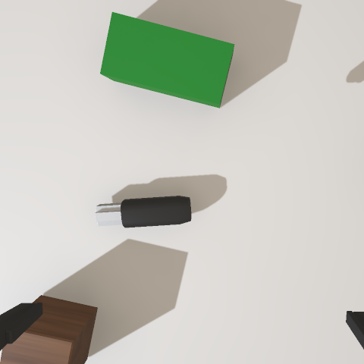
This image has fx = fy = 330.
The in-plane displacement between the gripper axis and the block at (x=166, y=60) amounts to 1.8 cm to the left and 10.0 cm up.
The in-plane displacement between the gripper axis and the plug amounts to 3.3 cm to the left and 2.1 cm up.
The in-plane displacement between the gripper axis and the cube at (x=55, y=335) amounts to 7.7 cm to the left and 4.0 cm down.
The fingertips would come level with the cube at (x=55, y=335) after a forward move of 4.8 cm.
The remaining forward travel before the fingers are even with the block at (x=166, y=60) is 6.0 cm.
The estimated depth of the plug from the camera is 18.6 cm.
